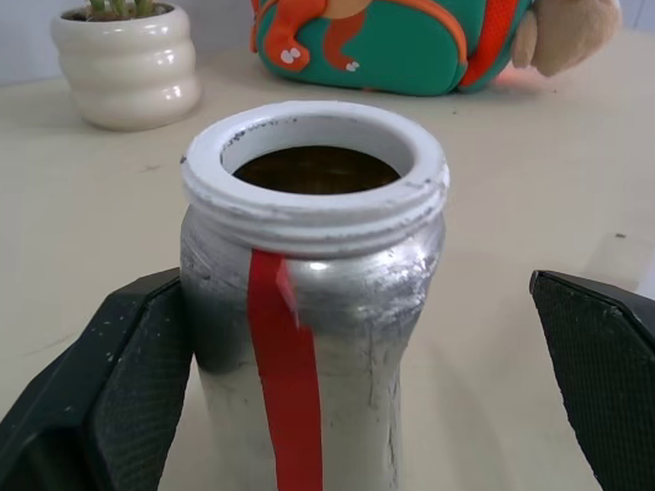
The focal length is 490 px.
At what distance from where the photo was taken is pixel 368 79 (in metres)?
0.42

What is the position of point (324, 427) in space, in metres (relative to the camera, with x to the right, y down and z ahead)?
(-0.001, 0.031, 0.082)

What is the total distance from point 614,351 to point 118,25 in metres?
0.36

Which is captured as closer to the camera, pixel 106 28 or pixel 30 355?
pixel 30 355

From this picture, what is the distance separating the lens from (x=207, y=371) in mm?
84

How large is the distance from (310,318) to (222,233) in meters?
0.02

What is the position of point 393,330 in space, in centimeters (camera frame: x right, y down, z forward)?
(1.0, 1.3, 7.4)

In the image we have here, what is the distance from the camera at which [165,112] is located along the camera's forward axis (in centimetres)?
36.5

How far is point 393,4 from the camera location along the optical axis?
15.13 inches

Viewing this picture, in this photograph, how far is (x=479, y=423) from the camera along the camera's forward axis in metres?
0.14

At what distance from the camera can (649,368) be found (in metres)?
0.06

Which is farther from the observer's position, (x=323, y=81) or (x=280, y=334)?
(x=323, y=81)

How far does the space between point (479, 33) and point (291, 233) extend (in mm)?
388

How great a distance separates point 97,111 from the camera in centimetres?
35.5

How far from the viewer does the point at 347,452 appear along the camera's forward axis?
0.09 m

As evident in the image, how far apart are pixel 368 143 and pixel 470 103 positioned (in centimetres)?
35.7

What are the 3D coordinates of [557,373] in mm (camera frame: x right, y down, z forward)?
(44, 24, 90)

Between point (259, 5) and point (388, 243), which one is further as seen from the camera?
point (259, 5)

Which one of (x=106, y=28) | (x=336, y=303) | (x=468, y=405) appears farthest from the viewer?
(x=106, y=28)

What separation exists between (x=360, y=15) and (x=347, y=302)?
0.38m

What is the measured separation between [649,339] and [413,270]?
3.4cm

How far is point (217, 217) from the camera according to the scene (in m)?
0.07

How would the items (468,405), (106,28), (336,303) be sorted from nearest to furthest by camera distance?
(336,303) < (468,405) < (106,28)
